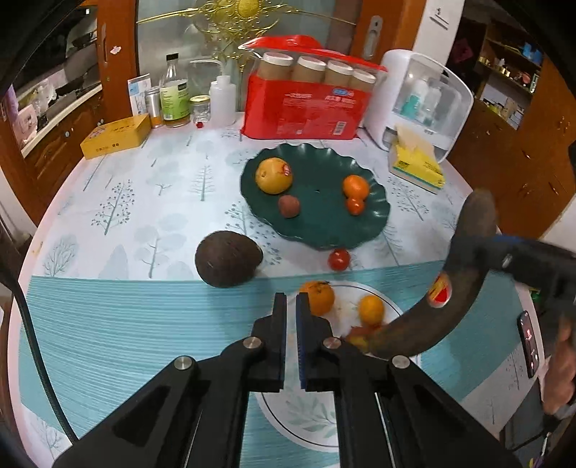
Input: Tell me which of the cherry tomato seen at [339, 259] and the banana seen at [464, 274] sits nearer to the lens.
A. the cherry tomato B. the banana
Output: B
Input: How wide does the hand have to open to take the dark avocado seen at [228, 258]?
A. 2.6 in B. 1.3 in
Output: A
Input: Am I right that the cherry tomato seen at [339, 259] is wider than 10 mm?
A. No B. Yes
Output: B
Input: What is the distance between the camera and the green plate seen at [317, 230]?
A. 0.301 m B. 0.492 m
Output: A
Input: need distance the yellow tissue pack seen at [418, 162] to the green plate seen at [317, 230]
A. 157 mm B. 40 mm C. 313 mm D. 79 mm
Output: C
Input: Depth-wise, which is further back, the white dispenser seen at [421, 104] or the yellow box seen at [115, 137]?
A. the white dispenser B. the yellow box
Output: A
